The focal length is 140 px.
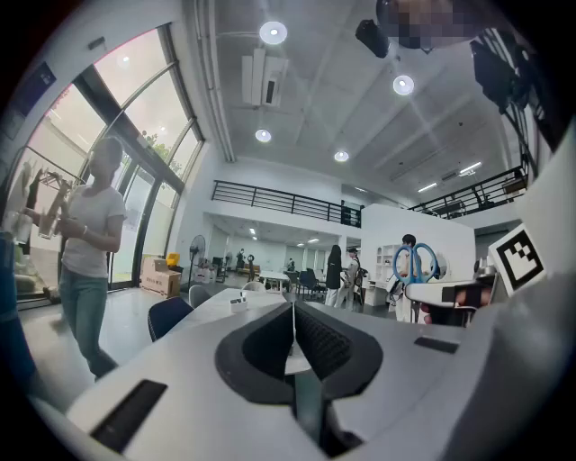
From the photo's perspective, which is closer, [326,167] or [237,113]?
[237,113]

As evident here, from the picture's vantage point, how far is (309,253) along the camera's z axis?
728.4cm

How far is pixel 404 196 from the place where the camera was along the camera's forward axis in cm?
568.3

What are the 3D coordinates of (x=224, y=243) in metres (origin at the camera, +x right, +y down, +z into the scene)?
(-3.179, 0.578, 6.291)

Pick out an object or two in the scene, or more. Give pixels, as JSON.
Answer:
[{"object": "scissors", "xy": [415, 262]}]

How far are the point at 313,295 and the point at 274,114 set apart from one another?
5.91m

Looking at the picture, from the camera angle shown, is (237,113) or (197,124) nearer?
(197,124)

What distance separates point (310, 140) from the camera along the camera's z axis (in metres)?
4.52

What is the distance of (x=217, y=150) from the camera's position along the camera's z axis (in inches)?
152.20

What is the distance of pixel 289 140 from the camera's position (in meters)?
4.65

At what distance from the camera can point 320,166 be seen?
5007 millimetres

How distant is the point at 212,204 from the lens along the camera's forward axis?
4.01m

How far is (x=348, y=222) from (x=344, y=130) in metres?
3.38

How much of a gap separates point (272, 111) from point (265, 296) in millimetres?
5001

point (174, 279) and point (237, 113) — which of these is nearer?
point (174, 279)

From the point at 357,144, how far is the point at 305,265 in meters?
6.03

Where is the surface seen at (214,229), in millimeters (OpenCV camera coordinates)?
(-3019, -107, 5098)

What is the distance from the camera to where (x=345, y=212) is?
4.99 metres
